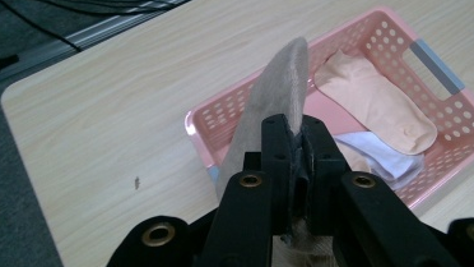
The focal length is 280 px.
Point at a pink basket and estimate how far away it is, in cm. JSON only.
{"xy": [376, 36], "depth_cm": 38.2}
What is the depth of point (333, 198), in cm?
8.2
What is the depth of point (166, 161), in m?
0.36
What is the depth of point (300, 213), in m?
0.09
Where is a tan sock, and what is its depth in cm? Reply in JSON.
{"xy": [349, 81], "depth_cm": 40.2}
